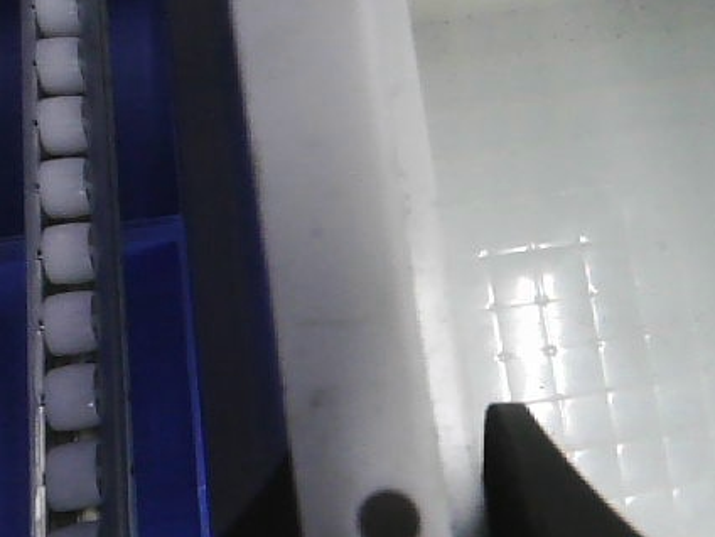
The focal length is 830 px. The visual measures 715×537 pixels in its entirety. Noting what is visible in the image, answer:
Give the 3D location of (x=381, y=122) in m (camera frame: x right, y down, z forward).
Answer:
(0.003, -0.016, 0.091)

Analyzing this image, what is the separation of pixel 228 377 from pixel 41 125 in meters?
0.191

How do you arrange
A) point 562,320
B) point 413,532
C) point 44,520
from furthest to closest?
point 44,520, point 562,320, point 413,532

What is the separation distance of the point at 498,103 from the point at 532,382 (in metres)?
0.105

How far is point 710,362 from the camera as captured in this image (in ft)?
0.973

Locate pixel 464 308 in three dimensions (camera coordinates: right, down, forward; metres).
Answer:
(0.040, 0.015, 0.316)

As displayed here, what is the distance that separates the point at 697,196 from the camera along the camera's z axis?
0.995 ft

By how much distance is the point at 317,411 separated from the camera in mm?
85

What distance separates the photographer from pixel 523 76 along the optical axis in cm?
31.5

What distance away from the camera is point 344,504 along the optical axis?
3.34 inches

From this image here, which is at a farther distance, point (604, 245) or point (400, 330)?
point (604, 245)

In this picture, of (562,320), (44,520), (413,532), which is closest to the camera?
(413,532)

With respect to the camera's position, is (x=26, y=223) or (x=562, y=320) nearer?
(x=562, y=320)

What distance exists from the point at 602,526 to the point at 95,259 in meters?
0.368

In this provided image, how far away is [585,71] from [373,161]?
0.247 m

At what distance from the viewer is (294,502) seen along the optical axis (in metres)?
0.093

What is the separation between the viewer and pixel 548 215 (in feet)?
1.004

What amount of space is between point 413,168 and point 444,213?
0.221 meters

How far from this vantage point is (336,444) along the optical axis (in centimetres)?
8.9

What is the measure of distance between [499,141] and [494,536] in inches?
8.90

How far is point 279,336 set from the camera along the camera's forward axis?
0.280 feet

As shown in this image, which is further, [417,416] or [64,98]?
[64,98]

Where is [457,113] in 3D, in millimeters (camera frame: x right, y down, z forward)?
(38, -59, 318)
